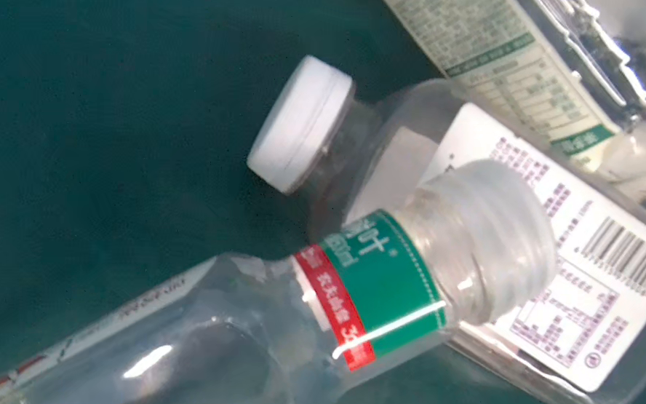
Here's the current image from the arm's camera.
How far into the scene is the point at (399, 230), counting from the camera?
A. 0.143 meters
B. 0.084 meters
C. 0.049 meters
A.
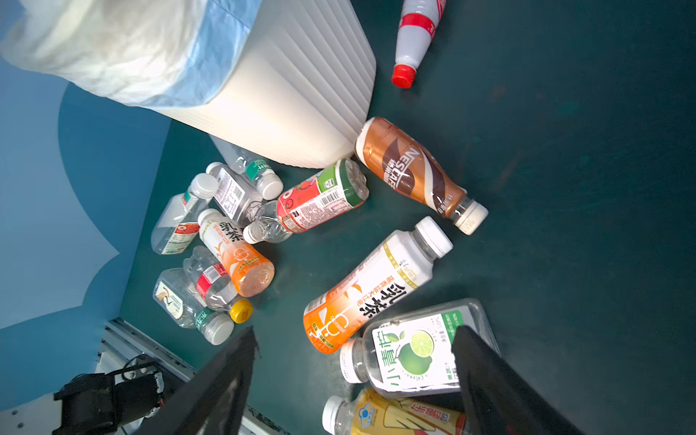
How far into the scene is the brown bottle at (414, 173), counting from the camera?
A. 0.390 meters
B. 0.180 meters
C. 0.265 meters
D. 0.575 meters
C.
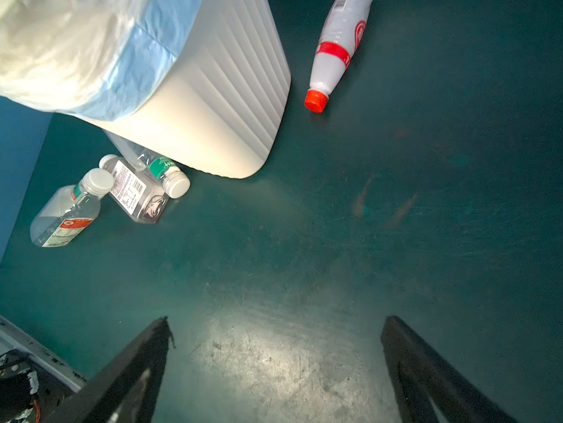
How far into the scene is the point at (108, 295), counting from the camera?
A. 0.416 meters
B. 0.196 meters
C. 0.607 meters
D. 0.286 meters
A.
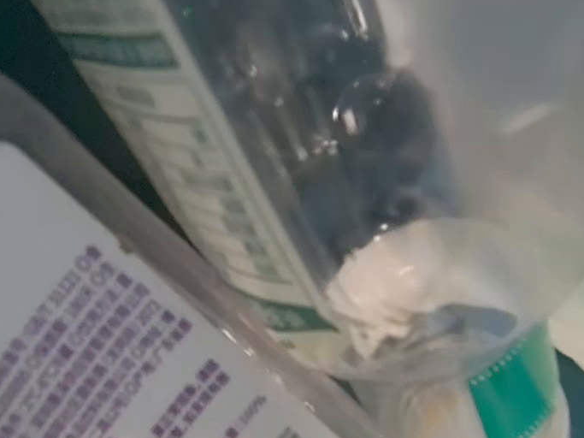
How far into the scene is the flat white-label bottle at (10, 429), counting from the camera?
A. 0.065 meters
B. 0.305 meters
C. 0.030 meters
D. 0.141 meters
A.
